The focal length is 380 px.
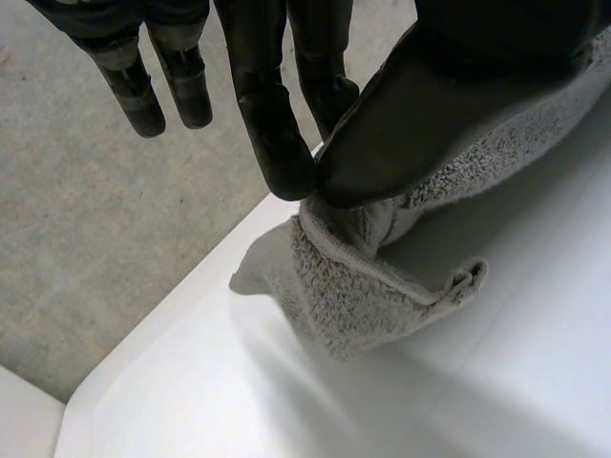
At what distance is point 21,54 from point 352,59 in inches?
22.28

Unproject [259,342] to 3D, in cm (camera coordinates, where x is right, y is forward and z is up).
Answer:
(-4.3, 34.5, -10.1)

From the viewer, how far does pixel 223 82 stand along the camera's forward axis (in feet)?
2.159

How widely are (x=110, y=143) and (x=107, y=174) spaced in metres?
0.048

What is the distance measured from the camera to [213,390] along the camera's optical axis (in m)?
0.335

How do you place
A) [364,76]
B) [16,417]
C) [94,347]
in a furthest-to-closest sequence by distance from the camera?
[364,76] > [94,347] > [16,417]

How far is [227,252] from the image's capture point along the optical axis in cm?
60.7

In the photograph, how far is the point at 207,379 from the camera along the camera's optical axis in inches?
13.82

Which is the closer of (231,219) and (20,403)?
(20,403)

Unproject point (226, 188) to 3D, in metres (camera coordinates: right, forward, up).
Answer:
(-0.144, 0.680, 0.079)

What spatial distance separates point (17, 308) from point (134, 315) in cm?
16.2

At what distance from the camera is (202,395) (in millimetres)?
338

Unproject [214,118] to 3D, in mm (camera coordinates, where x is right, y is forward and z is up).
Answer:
(-162, 657, 200)

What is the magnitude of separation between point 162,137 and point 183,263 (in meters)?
0.218

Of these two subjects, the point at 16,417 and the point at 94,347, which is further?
the point at 94,347

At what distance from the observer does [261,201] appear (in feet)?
2.333

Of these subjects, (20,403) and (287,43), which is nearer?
(20,403)

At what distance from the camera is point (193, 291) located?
1.891 feet

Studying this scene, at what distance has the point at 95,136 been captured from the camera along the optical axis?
1.900ft

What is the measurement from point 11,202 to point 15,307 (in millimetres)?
157

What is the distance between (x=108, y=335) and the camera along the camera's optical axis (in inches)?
24.26

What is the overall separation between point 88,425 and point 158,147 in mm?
413

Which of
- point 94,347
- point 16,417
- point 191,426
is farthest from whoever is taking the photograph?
point 94,347
